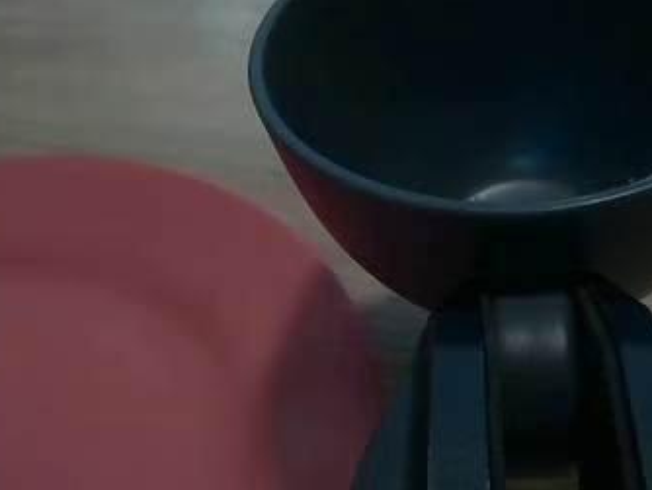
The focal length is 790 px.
the point at (x=438, y=416) distance to camera (metres) = 0.076
nearer of the point at (x=205, y=479) and the point at (x=55, y=112) = point at (x=205, y=479)
foreground pick, the point at (x=528, y=473) vs the point at (x=98, y=71) = point at (x=528, y=473)
the point at (x=444, y=377) range from camera (metres) = 0.080
3D dist the point at (x=444, y=377) to the point at (x=55, y=112) (metres) = 0.250
true distance the point at (x=205, y=479) to the point at (x=98, y=71) (metres) = 0.199
